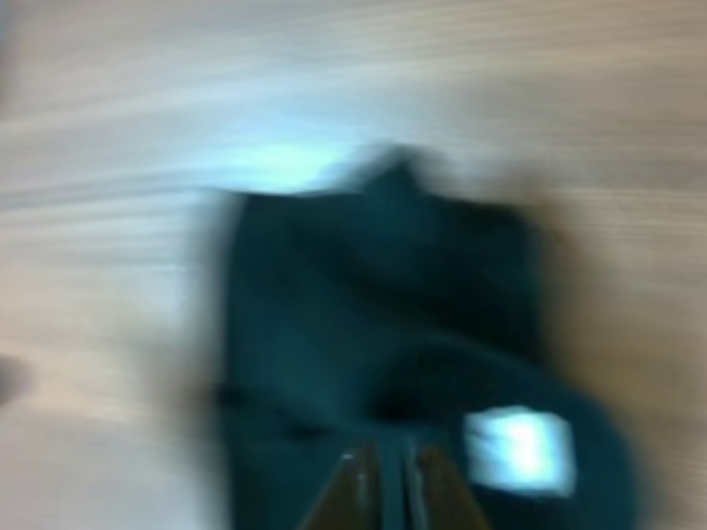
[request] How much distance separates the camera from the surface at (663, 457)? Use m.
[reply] approximately 0.268 m
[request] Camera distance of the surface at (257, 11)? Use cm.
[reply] approximately 37.6 cm
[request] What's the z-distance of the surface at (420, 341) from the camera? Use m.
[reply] approximately 0.272 m
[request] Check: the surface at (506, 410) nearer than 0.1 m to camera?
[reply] no
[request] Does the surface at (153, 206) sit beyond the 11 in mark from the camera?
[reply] yes
